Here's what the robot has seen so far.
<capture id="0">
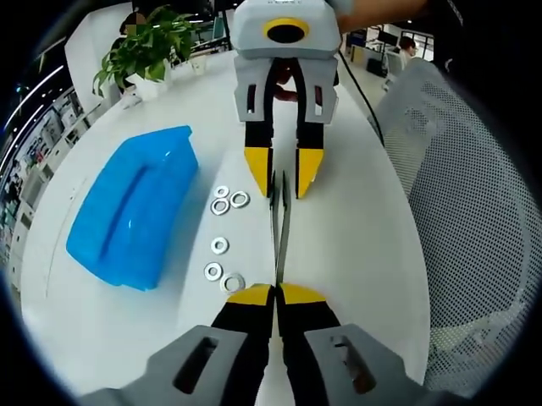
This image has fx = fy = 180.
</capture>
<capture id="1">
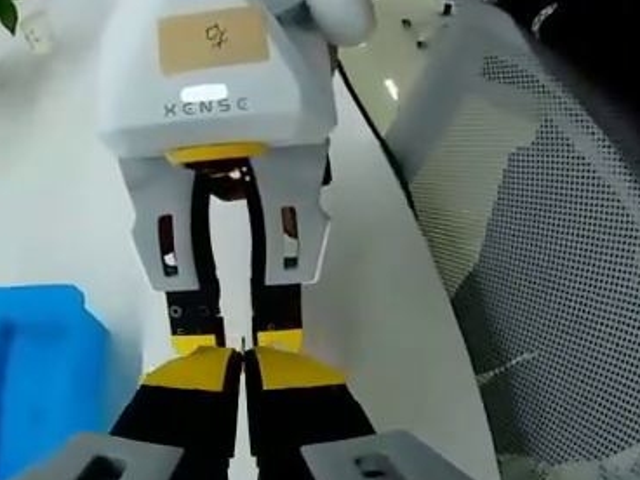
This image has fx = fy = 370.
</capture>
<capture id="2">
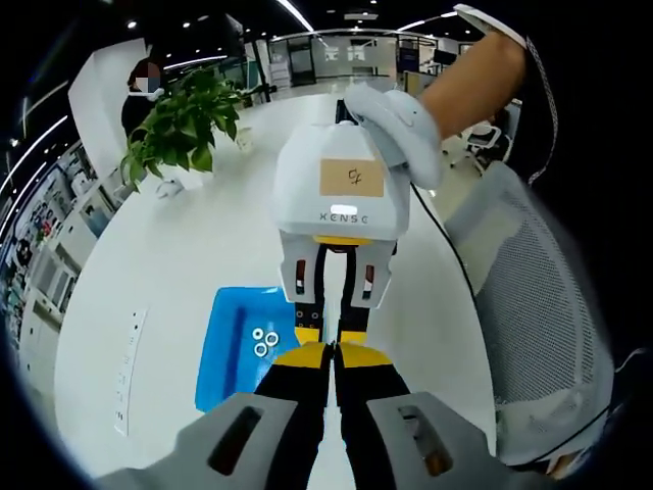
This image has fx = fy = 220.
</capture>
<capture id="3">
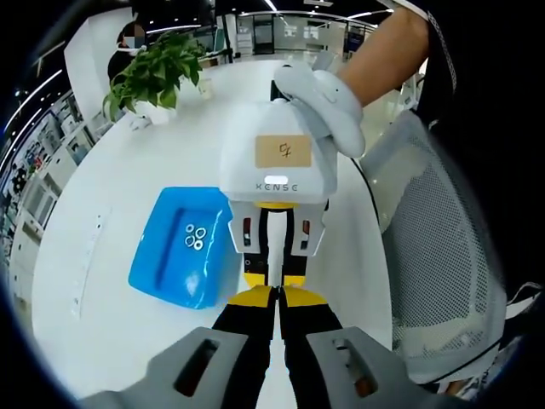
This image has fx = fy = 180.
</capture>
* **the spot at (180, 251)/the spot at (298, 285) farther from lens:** The spot at (180, 251)
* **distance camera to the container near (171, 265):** 22.8 centimeters
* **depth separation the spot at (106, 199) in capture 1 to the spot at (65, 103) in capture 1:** 9.2 centimeters
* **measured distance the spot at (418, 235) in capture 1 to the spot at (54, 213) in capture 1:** 32.8 centimeters
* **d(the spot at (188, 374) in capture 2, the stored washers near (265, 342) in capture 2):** 14.0 centimeters
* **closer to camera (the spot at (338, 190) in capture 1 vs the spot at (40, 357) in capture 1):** The spot at (40, 357) in capture 1
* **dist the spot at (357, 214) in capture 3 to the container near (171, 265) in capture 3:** 30.7 centimeters
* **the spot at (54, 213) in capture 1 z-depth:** 28.3 centimeters
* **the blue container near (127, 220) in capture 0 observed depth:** 15.6 centimeters
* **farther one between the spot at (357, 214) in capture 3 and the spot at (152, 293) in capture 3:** The spot at (357, 214) in capture 3
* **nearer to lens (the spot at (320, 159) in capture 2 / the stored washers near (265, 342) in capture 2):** The spot at (320, 159) in capture 2
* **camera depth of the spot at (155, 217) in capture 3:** 22.9 centimeters
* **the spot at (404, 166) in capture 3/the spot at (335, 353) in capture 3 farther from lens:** The spot at (404, 166) in capture 3
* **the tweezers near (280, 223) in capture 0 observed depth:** 15.3 centimeters
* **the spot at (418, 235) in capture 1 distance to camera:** 28.5 centimeters
